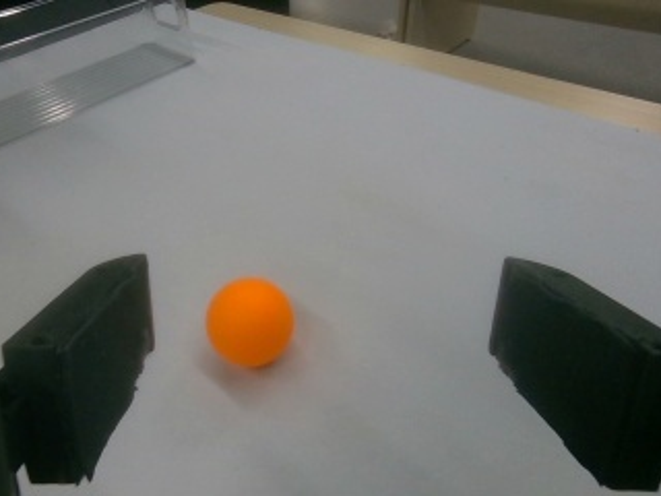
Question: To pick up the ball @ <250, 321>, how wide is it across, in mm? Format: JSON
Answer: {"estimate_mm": 38}

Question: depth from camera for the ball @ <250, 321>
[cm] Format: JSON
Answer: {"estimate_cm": 19.1}

